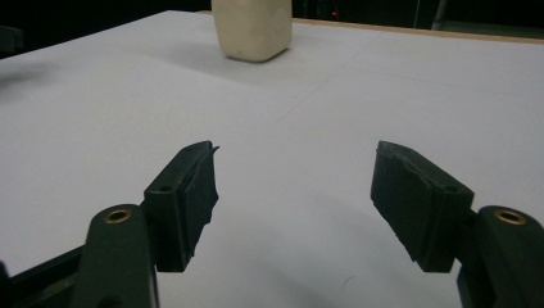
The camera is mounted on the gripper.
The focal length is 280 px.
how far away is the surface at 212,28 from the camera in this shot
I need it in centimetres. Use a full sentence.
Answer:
The surface at 212,28 sits 49.8 cm from the camera.
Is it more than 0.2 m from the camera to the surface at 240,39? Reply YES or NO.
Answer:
YES
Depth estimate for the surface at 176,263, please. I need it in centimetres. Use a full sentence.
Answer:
The surface at 176,263 sits 7.6 cm from the camera.
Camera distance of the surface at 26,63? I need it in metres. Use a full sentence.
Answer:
The depth of the surface at 26,63 is 0.425 m.
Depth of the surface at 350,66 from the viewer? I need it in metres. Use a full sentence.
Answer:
Looking through the camera, the surface at 350,66 is about 0.318 m away.
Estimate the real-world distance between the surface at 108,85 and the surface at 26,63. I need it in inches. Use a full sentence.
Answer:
Measured in 3D, the distance from the surface at 108,85 to the surface at 26,63 is 8.1 in.
